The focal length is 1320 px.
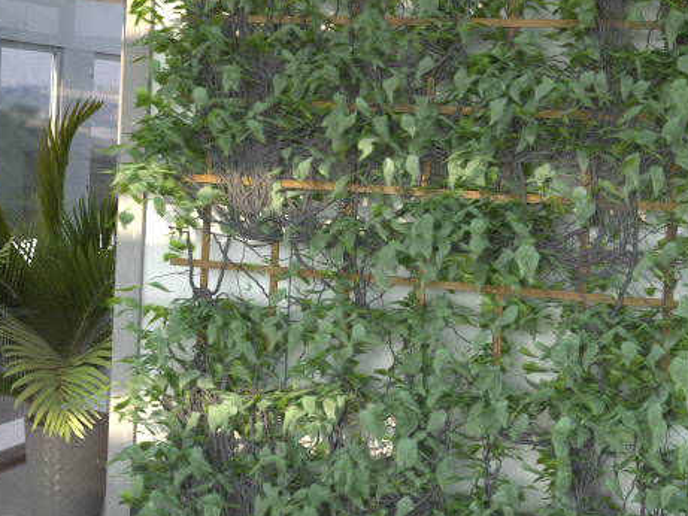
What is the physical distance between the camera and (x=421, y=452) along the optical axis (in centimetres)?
326

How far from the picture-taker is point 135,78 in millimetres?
3672

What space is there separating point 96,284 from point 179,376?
472 millimetres

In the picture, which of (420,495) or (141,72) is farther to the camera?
(141,72)

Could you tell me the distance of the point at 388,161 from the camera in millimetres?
3205

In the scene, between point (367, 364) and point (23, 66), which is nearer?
point (367, 364)

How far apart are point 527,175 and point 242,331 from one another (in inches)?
32.5

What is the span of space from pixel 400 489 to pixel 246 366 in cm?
54

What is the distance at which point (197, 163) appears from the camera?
138 inches

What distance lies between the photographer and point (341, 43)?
10.9 feet

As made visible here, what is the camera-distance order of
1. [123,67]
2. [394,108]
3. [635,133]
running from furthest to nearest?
[123,67]
[394,108]
[635,133]

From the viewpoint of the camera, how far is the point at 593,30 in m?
3.11

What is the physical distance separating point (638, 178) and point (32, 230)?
1790mm

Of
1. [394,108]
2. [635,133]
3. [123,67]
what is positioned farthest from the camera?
[123,67]

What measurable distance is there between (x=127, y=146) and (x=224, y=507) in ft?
3.36

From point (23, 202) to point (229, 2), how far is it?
3.12ft

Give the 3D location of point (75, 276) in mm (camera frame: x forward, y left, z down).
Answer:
(3830, 776, 53)

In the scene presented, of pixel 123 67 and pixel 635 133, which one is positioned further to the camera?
pixel 123 67

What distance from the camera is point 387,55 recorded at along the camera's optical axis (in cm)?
325

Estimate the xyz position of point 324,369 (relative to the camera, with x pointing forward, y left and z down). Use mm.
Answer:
(3422, 50, 283)

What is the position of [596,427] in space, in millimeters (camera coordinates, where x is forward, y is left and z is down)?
(3144, -591, 395)

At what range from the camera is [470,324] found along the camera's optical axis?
330cm

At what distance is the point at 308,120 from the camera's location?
3.39m
